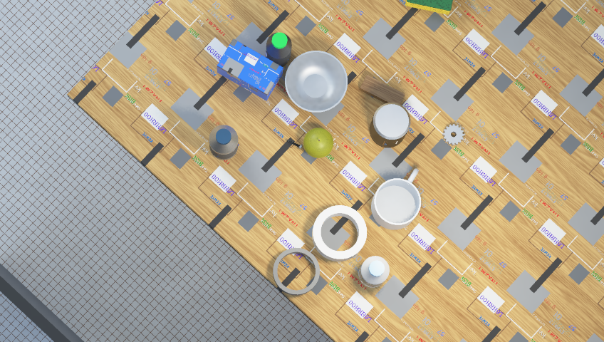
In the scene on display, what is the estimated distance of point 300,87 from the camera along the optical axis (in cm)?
376.6

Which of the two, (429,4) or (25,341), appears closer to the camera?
(429,4)

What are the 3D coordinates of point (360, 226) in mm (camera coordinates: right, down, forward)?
(115, 110, 3686)

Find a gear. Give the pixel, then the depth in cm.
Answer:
(456,132), 375.2 cm

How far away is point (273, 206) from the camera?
12.250 ft

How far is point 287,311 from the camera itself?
4.605 m

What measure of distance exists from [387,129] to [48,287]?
1.281 metres

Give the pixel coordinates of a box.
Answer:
(249, 69)

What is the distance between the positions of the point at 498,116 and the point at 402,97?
0.199 m

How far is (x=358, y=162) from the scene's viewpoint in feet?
12.314

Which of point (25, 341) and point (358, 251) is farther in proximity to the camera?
point (25, 341)

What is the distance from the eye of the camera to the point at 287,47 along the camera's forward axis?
3660 mm

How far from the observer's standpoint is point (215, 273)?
4.612 m

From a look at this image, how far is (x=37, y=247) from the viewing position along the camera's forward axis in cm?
460.6

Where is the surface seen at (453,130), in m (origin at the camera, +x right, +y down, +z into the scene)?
(0.304, -0.082, 3.753)

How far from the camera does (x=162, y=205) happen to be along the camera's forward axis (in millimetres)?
4632

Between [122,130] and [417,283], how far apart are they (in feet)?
2.179

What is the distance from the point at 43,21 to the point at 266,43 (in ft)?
3.854
